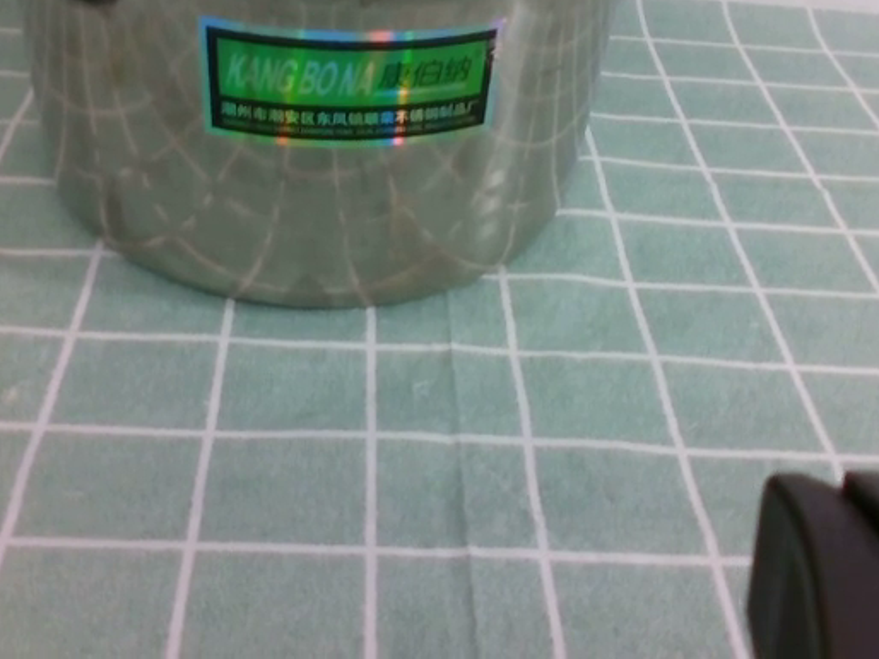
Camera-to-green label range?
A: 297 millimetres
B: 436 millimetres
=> A
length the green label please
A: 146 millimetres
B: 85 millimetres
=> B
